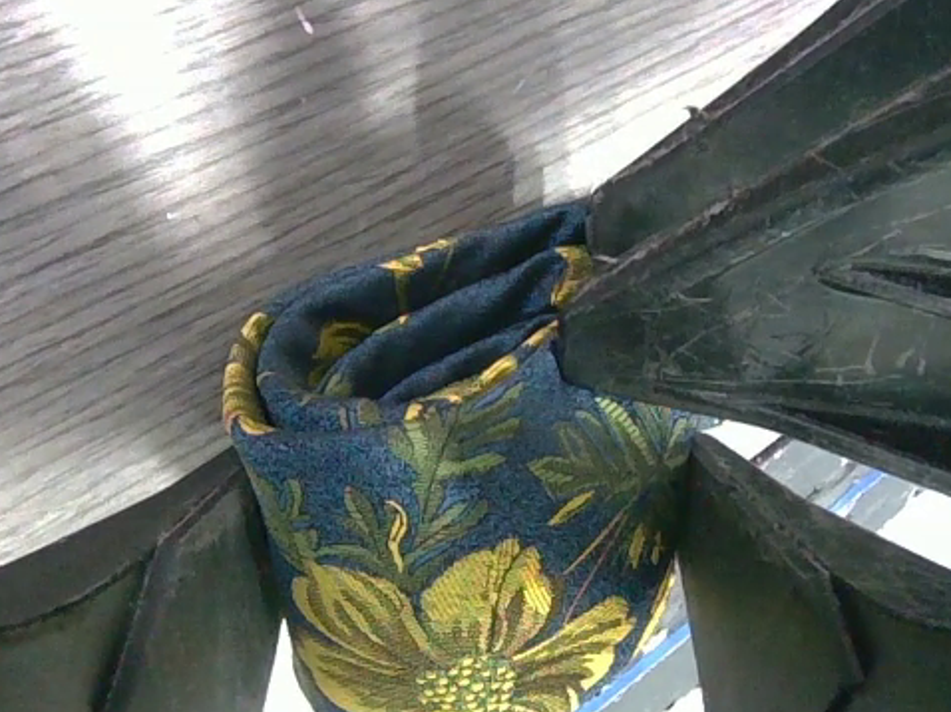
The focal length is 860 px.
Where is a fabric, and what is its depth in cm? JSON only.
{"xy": [468, 486], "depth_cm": 10.5}
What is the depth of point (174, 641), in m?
0.089
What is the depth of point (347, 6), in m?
0.122
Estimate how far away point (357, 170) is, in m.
0.136
